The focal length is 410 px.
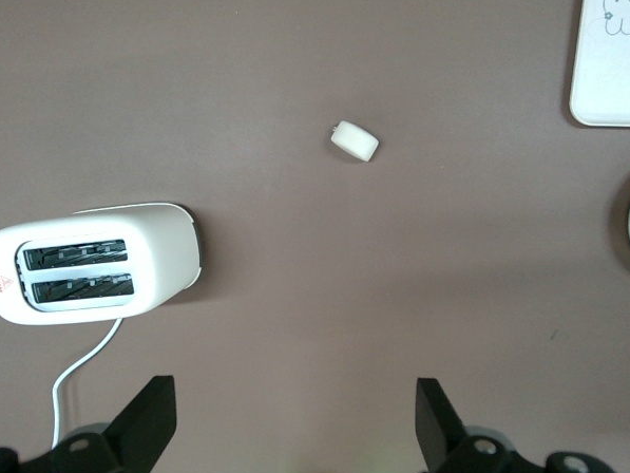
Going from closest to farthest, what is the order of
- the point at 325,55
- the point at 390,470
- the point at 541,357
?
1. the point at 325,55
2. the point at 541,357
3. the point at 390,470

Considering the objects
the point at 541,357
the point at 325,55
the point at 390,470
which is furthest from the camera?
the point at 390,470

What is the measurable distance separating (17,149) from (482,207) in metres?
0.713

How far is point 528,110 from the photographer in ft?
1.901

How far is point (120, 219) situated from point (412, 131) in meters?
0.407

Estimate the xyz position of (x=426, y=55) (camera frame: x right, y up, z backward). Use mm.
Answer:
(158, 255, -578)

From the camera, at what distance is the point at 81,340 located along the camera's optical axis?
26.47 inches

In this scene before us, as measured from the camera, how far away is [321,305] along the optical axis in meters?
0.639

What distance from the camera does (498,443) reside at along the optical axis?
0.336 ft

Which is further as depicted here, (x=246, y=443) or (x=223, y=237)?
(x=246, y=443)

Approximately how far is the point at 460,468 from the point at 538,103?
609 millimetres

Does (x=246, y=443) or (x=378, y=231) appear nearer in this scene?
(x=378, y=231)

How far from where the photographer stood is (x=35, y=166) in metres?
0.636

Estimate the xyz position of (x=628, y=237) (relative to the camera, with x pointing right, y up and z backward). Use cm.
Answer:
(46.4, -0.1, -59.4)

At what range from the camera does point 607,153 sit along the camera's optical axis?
1.906ft

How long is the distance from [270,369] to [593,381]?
51.4 cm

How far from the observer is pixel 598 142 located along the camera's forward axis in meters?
0.579

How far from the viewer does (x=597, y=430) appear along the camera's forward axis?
64.0 centimetres

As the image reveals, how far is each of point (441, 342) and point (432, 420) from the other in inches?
21.61

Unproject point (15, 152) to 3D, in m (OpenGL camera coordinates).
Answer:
(-0.462, 0.129, -0.635)

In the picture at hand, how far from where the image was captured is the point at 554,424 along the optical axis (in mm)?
643

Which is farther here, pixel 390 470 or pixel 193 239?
pixel 390 470

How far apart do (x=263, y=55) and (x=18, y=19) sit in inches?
14.22
